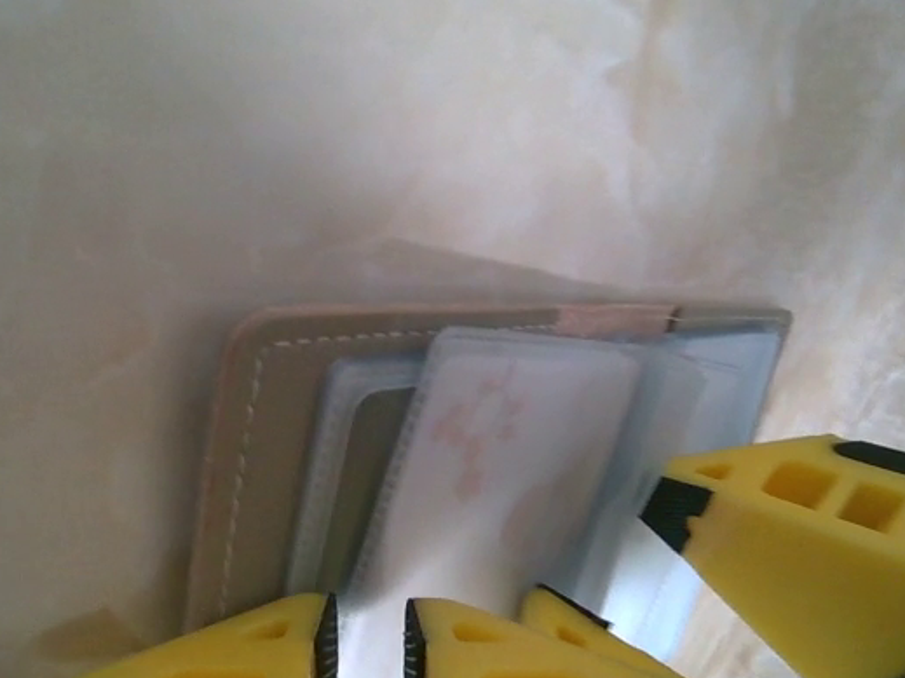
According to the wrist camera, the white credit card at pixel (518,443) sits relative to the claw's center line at twelve millimetres up.
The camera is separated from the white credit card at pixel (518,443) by one hundred fifteen millimetres.
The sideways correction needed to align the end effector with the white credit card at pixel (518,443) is twenty-four millimetres to the right.
